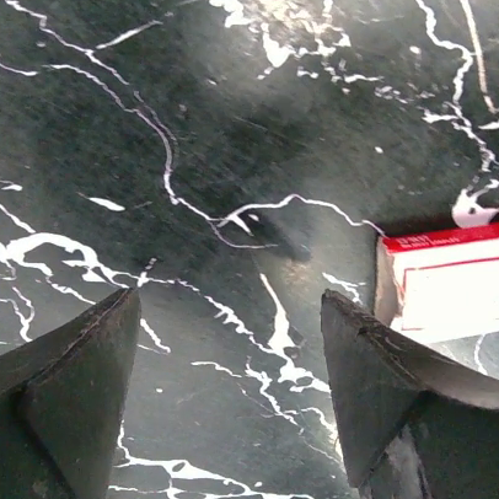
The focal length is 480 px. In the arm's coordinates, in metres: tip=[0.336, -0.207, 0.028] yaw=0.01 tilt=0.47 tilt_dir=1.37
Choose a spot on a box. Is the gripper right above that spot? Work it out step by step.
Box: pixel (483, 275)
Spot straight below the gripper: (223, 275)
Gap right in the picture ≈ 0.086 m
Gap up in the picture ≈ 0.002 m
Picture right, in the arm's axes = (cos(yaw), sin(yaw)) = (cos(0.01), sin(0.01)) = (1.000, 0.010)
Picture up, in the arm's axes = (-sin(yaw), cos(yaw)) = (-0.010, 1.000)
Move = gap right × picture right + gap up × picture up = 0.086 × (1.000, 0.010) + 0.002 × (-0.010, 1.000) = (0.086, 0.003) m
Goal = tip + move = (0.336, -0.207) + (0.086, 0.003) = (0.422, -0.204) m
Length of the move = √(0.086² + 0.003²) = 0.086 m
Lined up (within 0.02 m)? 0.086 ≥ 0.02, so no
